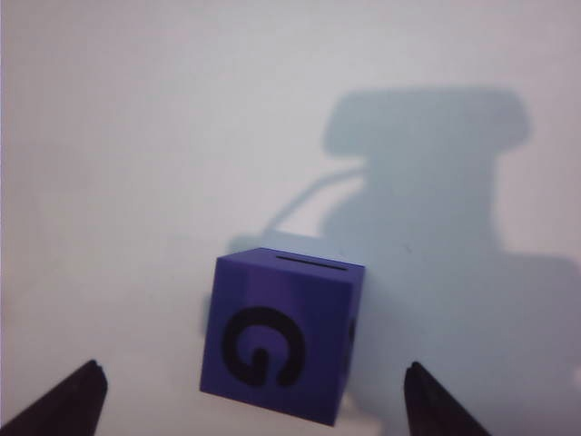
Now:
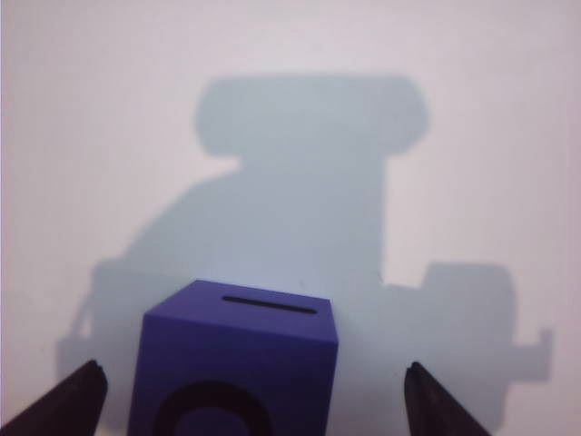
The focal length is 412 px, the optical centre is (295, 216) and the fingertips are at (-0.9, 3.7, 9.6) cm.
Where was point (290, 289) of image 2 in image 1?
[333, 257]
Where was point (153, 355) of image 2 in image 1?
[223, 286]
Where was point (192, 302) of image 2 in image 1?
[251, 255]
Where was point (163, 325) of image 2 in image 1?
[230, 266]
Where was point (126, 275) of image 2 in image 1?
[208, 243]
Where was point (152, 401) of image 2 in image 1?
[222, 318]
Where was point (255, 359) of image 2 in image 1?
[292, 293]
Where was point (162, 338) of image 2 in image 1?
[229, 276]
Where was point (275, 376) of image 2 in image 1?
[307, 306]
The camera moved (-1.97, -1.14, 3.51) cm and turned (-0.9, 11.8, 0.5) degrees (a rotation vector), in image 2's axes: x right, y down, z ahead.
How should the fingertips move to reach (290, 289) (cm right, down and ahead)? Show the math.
Same point in image 1: (333, 257)
Lens distortion: small
With the camera's turn undone = (333, 257) rotated by (0.9, -11.8, -0.5) degrees = (248, 251)
Shift in x = 248 - 290 = -42 px
Pixels from centre = 248 - 295 = -47 px
Depth = (focal length * move right - pixels from centre * move ahead) / shift = (412 * (-1.97) - (-47) * 3.51) / (-42) = (-811.64 - (-164.97)) / (-42) = -646.67 / (-42) = 15.4 cm
Right of the camera = (x - centre x) * depth / focal length = (290 - 295) * 15.4 / 412 = -0.2 cm
Down from the camera = (y - centre y) * depth / focal length = (289 - 216) * 15.4 / 412 = 2.7 cm
From the fingertips = (right, down, depth) - fingertips = (-0.2, 2.7, 15.4) - (-0.9, 3.7, 9.6) = (0.7, -1.0, 5.8) cm
Between the fingers? no
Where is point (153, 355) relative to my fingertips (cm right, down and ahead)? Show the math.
Same point in image 1: (223, 286)
Lens distortion: small
With the camera's turn undone = (223, 286) rotated by (0.9, -11.8, -0.5) degrees = (132, 284)
Shift in y = 284 - 355 = -71 px
Pixels from centre = 284 - 216 = 68 px
Depth = (focal length * move down - pixels from centre * move ahead) / shift = (412 * (-1.14) - 68 * 3.51) / (-71) = (-469.68 - 238.68) / (-71) = -708.36 / (-71) = 10.0 cm
Right of the camera = (x - centre x) * depth / focal length = (153 - 295) * 10.0 / 412 = -3.4 cm
Down from the camera = (y - centre y) * depth / focal length = (355 - 216) * 10.0 / 412 = 3.4 cm
From the fingertips = (right, down, depth) - fingertips = (-3.4, 3.4, 10.0) - (-0.9, 3.7, 9.6) = (-2.5, -0.3, 0.4) cm
Between the fingers? maybe
